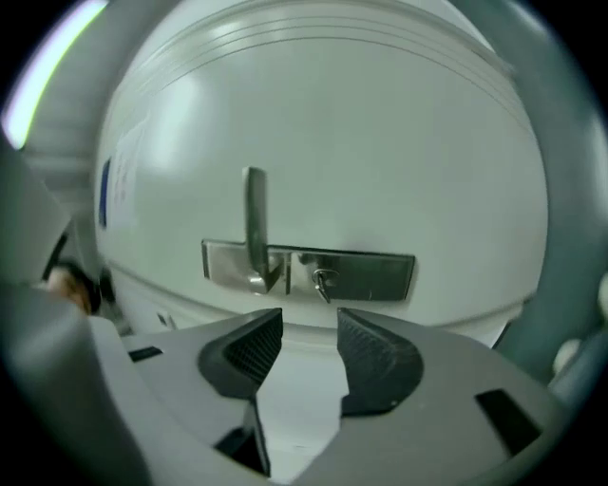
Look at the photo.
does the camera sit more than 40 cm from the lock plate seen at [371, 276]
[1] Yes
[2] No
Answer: 2
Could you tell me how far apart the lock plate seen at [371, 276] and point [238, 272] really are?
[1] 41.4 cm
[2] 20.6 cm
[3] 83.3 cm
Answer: 2
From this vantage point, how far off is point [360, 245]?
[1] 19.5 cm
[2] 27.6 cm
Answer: 1
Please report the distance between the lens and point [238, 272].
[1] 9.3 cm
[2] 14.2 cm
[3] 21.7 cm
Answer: 3
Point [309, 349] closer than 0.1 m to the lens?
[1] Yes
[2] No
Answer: 2
